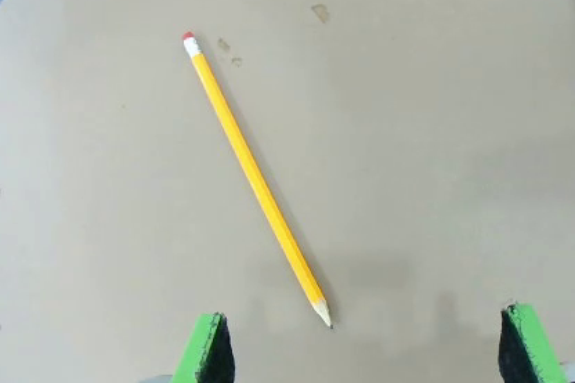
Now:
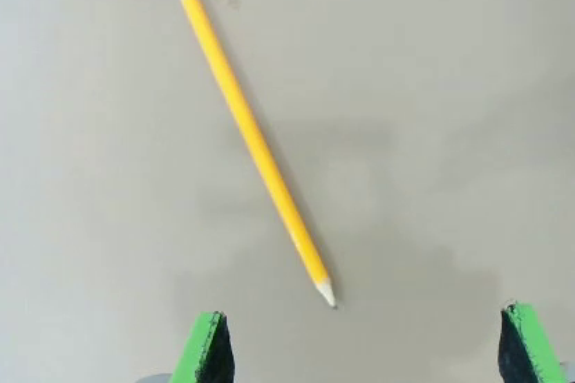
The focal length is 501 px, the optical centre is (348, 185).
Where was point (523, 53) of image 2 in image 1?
[489, 84]
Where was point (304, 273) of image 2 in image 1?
[303, 299]
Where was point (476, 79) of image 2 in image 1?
[449, 111]
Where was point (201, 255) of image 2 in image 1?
[207, 287]
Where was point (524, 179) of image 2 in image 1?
[502, 196]
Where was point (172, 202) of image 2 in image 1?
[181, 239]
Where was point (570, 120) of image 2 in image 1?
[539, 140]
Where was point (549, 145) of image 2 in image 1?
[522, 164]
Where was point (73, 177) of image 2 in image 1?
[93, 220]
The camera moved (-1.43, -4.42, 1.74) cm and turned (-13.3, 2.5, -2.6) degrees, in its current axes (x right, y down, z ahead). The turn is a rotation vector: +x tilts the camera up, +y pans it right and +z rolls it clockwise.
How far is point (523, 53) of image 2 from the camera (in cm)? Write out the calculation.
Same point in image 1: (489, 84)
Lens distortion: too large to triangulate
Estimated depth ≈ 21.4 cm
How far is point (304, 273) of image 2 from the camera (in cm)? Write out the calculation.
Same point in image 1: (303, 299)
Lens distortion: small
Corrected for the turn = (303, 299) rotated by (13.3, -2.5, 2.6) degrees = (280, 178)
Parallax in y = 178 − 273 = -95 px
Pixels from centre = 178 − 185 = -7 px
Depth = (focal length × move down − pixels from centre × move ahead) / parallax = (501 × (-4.42) − (-7) × 1.74) / (-95) = (-2214.42 − (-12.18)) / (-95) = -2202.24 / (-95) = 23.2 cm
